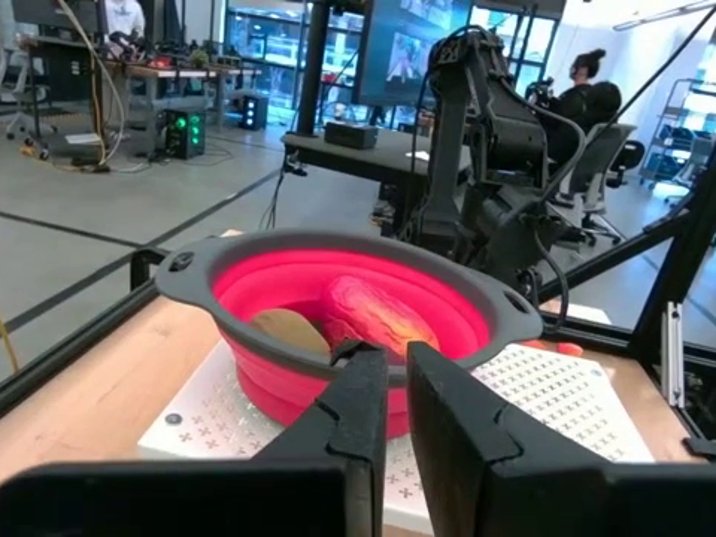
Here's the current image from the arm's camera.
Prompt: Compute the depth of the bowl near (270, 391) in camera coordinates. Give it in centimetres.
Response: 26.8 cm

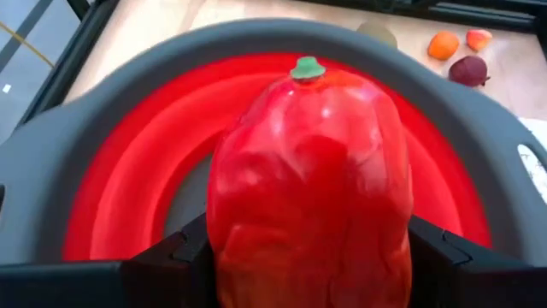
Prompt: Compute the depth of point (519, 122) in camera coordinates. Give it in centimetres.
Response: 12.5 cm

